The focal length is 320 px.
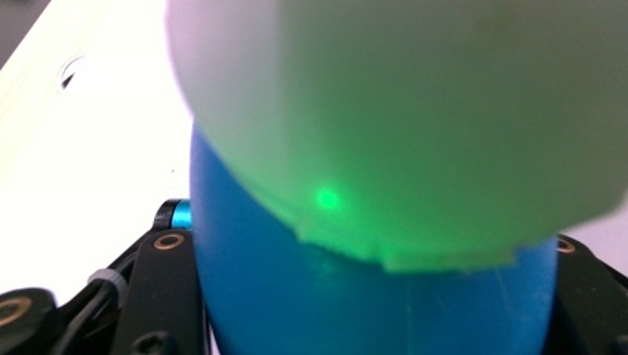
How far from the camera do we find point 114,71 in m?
0.290

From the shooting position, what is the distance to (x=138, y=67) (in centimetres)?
29.1

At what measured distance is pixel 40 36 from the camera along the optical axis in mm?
304

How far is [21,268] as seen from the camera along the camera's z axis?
0.782 feet

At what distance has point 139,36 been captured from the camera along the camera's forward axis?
30.1cm

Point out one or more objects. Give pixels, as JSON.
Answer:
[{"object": "blue bottle", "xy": [371, 296]}]

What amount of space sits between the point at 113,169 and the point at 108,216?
0.039m

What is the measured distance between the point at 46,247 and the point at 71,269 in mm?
28

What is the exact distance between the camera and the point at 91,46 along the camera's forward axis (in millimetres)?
298

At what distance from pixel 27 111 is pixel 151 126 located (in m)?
0.118

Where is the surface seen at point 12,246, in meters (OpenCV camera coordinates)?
(-0.230, 0.052, 0.243)

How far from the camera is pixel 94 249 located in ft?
0.797

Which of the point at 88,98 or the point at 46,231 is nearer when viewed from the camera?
the point at 46,231

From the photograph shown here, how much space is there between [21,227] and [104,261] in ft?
0.242

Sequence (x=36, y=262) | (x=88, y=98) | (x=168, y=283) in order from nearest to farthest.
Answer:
(x=168, y=283)
(x=36, y=262)
(x=88, y=98)

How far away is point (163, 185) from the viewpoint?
0.258 m

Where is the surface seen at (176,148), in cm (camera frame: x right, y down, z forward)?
(-11.5, -2.4, 26.8)

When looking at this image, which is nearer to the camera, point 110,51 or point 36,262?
point 36,262
